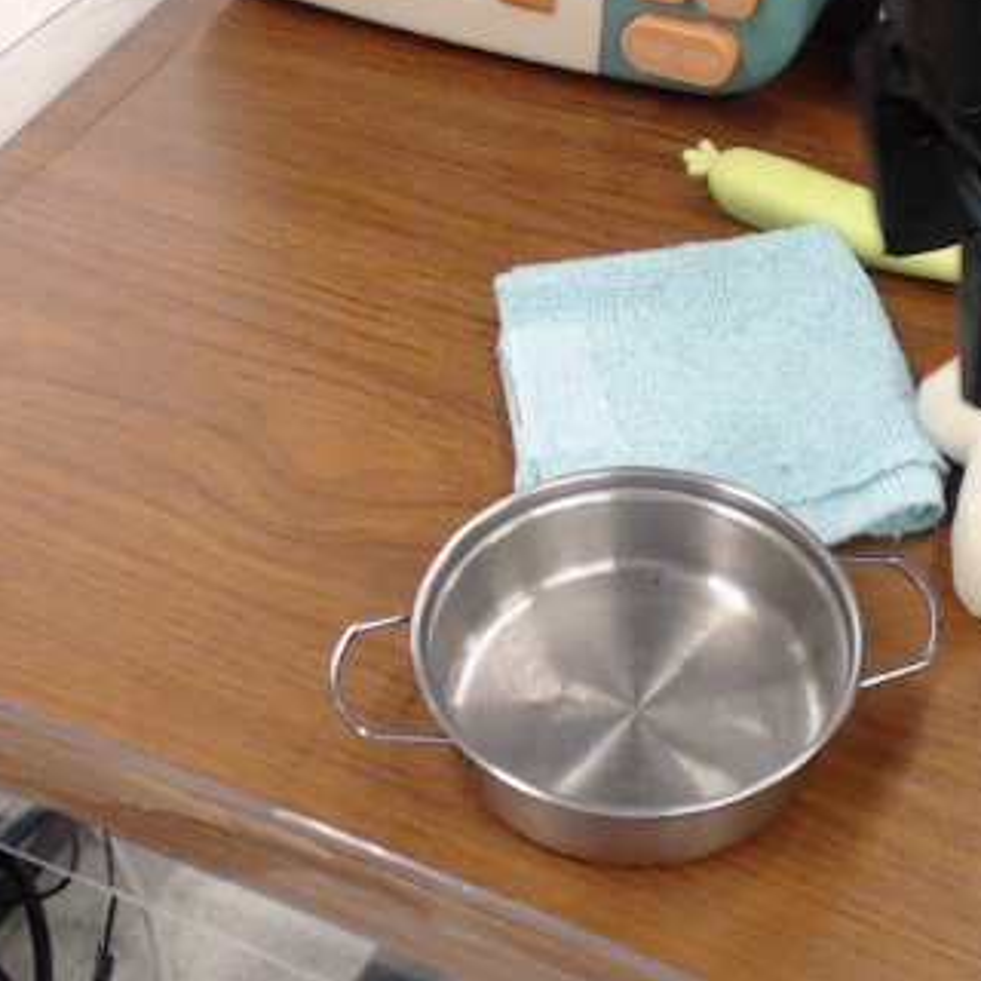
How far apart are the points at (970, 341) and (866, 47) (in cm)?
7.4
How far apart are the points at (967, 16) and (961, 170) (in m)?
0.047
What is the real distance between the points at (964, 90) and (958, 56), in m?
0.007
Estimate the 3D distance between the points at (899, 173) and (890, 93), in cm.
2.2
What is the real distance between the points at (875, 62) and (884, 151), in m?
0.020
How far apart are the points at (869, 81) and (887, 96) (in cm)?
0.5
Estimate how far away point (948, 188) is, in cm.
42.1
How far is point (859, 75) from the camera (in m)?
0.404
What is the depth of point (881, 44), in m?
0.403
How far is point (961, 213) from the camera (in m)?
0.427
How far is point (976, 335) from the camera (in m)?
0.370
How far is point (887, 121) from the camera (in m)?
0.404
